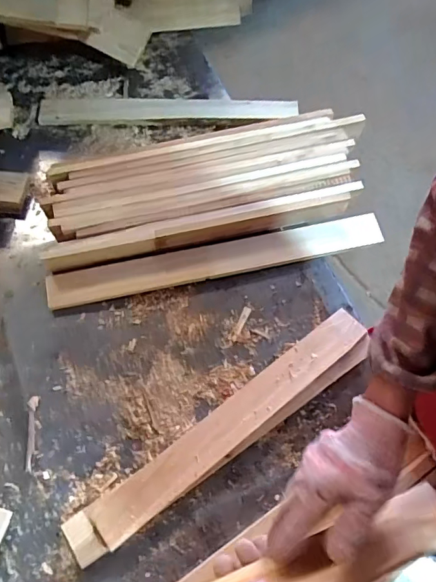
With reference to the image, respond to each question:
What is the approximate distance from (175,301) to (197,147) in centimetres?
26.5

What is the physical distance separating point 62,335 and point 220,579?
410 mm

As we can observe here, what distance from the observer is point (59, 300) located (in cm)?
70.0

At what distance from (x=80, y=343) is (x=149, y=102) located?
47.6 centimetres

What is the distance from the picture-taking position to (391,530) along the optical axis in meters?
0.437

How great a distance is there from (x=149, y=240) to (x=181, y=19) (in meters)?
0.523

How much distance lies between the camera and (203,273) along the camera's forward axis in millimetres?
715

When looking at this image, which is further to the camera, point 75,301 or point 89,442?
point 75,301

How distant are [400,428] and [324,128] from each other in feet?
1.769

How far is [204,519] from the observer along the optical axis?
0.578 m

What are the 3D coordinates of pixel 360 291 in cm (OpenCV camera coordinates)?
(44.9, 0.2, 140.5)

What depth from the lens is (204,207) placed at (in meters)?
0.713

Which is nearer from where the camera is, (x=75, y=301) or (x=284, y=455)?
(x=284, y=455)

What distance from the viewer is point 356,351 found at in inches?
25.52

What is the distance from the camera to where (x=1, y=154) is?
2.733 ft

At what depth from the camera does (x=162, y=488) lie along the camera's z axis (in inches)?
22.43

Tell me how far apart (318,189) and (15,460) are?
0.607 m

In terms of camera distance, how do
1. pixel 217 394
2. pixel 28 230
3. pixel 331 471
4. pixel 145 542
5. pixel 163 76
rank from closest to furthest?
1. pixel 331 471
2. pixel 145 542
3. pixel 217 394
4. pixel 28 230
5. pixel 163 76

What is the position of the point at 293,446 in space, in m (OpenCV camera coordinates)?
(0.106, 0.219, 0.619)

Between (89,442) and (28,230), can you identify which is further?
(28,230)

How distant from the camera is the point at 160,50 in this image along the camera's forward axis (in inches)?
35.95

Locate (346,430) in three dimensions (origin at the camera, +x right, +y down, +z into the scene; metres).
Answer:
(0.131, 0.143, 0.451)

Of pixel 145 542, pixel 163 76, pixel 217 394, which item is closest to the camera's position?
pixel 145 542
